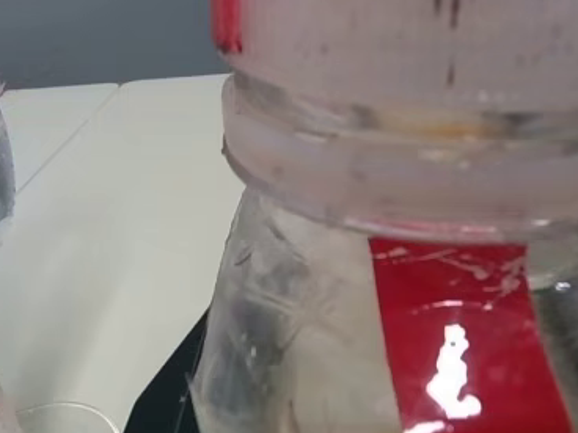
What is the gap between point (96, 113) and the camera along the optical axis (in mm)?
574

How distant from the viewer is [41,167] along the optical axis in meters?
0.484

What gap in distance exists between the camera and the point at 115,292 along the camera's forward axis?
327 millimetres

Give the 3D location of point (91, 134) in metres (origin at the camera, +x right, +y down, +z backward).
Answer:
(-0.162, -0.069, -0.531)

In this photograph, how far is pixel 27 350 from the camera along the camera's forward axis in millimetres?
297

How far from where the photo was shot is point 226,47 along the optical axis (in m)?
0.061

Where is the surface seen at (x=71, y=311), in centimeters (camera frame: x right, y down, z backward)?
(-10.7, 4.7, -31.8)

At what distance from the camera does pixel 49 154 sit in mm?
505

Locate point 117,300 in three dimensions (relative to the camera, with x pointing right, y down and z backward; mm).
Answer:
(-85, 42, -320)

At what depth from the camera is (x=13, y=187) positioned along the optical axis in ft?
0.613

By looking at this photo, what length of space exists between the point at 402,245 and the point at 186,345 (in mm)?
29

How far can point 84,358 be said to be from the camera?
0.287 metres

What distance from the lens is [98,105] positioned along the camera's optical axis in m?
0.593
